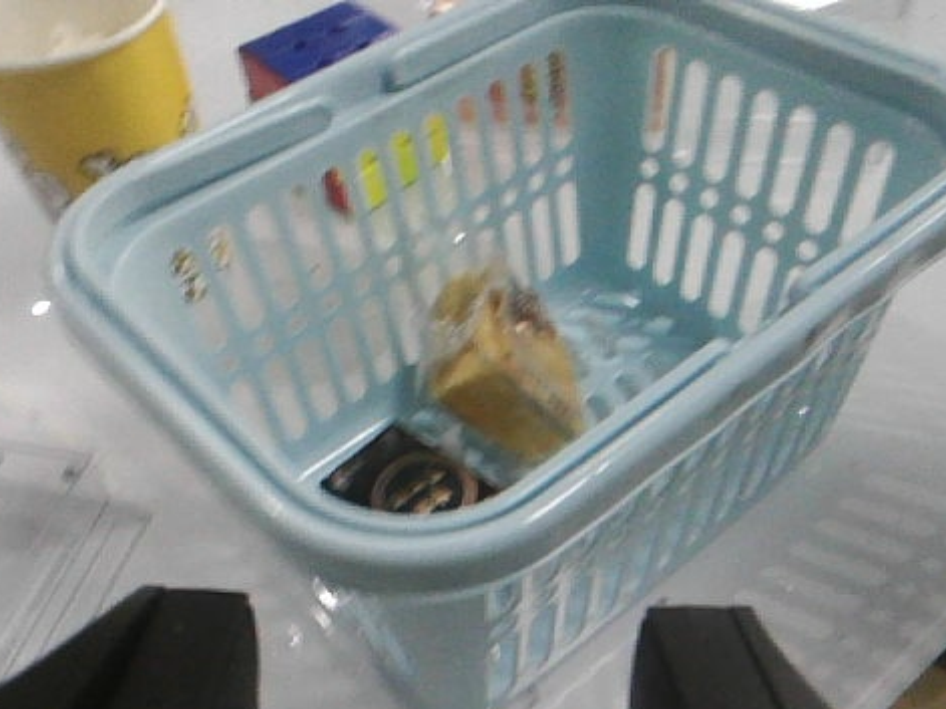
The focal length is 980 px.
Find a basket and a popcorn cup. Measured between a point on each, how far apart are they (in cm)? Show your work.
Basket: at (718, 181), depth ≈ 47.6 cm
Popcorn cup: at (79, 81), depth ≈ 46.6 cm
Difference across the image ≈ 30.6 cm
Depth difference = 47.6 − 46.6 = 1.0 cm
Straight-line distance = √(difference across the image² + depth difference²) = √(30.6² + 1.0²) = 30.6 cm
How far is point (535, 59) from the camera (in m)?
0.460
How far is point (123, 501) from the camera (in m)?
0.511
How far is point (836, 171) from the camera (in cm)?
54.5
